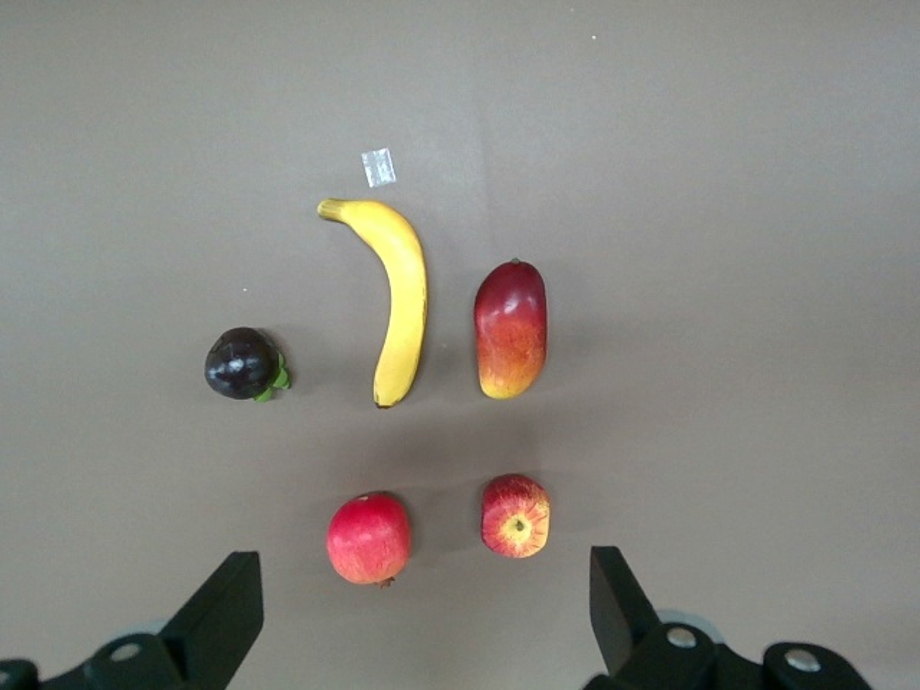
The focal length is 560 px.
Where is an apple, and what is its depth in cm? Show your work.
Location: (515, 502)
Edge pixels: (516, 475), (516, 557)
Span in the image = 557 - 475 = 82 px
Actual span ≈ 7.2 cm
Distance from the camera = focal length * actual span / span in the image = 560 * 7.2 / 82 = 49.2 cm
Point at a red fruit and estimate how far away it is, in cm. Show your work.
Location: (368, 538)
Edge pixels: (368, 495), (368, 582)
Span in the image = 582 - 495 = 87 px
Actual span ≈ 7.6 cm
Distance from the camera = focal length * actual span / span in the image = 560 * 7.6 / 87 = 48.9 cm
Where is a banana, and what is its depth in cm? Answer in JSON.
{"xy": [388, 233], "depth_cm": 46.7}
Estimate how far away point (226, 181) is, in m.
0.48
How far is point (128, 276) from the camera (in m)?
0.49
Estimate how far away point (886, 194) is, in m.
0.51
